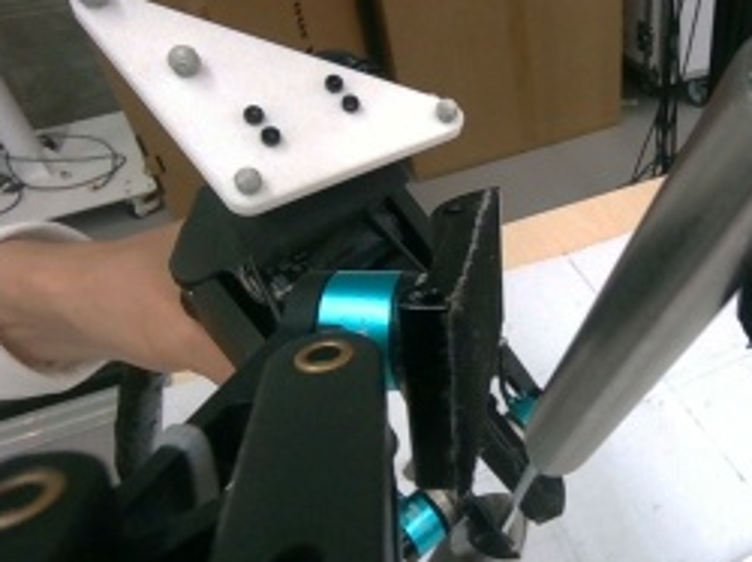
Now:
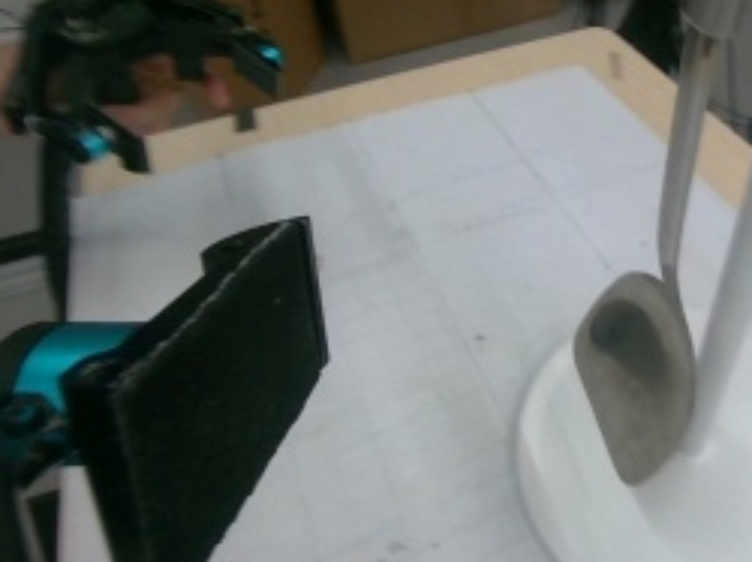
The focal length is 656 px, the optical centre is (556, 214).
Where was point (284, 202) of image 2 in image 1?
hidden
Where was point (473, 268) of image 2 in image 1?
[590, 480]
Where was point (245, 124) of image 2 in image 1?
hidden
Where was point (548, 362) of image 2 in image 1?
out of view
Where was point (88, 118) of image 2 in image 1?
hidden
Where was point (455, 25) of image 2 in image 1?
[519, 139]
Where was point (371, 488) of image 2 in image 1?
out of view
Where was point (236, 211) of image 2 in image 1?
hidden
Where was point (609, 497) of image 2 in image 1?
out of view
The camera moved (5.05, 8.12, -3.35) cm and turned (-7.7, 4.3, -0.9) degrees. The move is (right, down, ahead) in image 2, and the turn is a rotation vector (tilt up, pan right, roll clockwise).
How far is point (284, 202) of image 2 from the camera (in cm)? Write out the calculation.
In image 1: hidden, so can't triangulate
Depth by eye ≈ 56.6 cm
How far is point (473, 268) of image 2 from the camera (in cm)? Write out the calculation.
In image 1: (590, 480)
Lens distortion: small
Without the rotation = (590, 480) rotated by (7.7, -4.3, 0.9) degrees = (537, 382)
Parallax in y = 382 - 268 = 114 px
Pixels from centre = 382 - 214 = 168 px
Depth = (focal length * move down - pixels from centre * move ahead) / parallax = (656 * 8.12 - 168 * (-3.35)) / 114 = (5326.72 - (-562.8)) / 114 = 5889.52 / 114 = 51.7 cm
